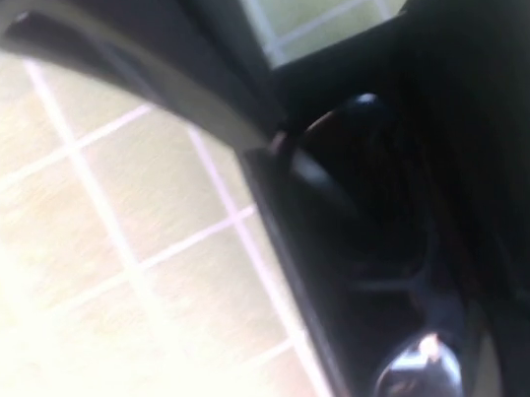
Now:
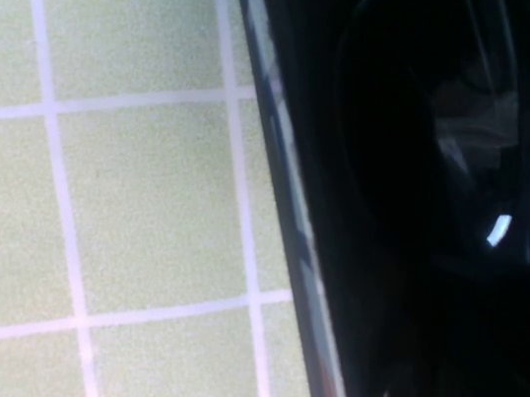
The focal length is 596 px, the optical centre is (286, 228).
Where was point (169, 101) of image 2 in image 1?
[201, 238]
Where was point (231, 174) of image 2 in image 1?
[253, 266]
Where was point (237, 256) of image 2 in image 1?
[276, 314]
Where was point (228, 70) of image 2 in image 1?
[228, 206]
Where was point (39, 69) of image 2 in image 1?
[120, 249]
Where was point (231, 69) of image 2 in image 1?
[230, 204]
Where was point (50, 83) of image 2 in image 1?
[129, 255]
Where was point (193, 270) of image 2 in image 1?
[253, 333]
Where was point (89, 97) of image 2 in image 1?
[154, 254]
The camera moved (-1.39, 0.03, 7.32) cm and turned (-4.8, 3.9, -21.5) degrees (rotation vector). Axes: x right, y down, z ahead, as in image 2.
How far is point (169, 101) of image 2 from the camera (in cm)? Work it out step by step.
In image 1: (201, 238)
Lens distortion: small
Corrected for the turn = (201, 238) rotated by (4.8, -3.9, 21.5) degrees = (171, 149)
Shift in y = 149 - 101 = 48 px
Pixels from centre = 149 - 228 = -79 px
Depth = (focal length * move down - pixels from centre * move ahead) / shift = (596 * 0.03 - (-79) * 7.32) / 48 = (17.88 - (-578.28)) / 48 = 596.16 / 48 = 12.4 cm
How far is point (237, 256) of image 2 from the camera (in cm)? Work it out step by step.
In image 1: (276, 314)
Lens distortion: small
Corrected for the turn = (276, 314) rotated by (4.8, -3.9, 21.5) degrees = (215, 248)
Shift in x = 215 - 237 = -22 px
Pixels from centre = 215 - 286 = -71 px
Depth = (focal length * move right - pixels from centre * move ahead) / shift = (596 * (-1.39) - (-71) * 7.32) / (-22) = (-828.44 - (-519.72)) / (-22) = -308.72 / (-22) = 14.0 cm
